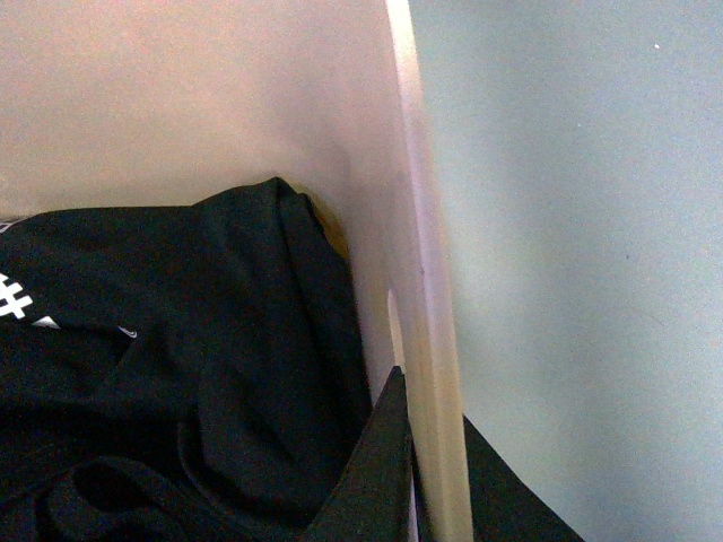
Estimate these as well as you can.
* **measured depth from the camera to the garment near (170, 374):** 8 in.
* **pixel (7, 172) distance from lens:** 8 in.
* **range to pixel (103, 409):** 8 in.
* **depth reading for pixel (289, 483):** 7 in.
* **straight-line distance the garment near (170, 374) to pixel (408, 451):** 6 in.
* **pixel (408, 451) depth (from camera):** 3 in.
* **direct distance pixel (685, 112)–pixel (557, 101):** 3 in.
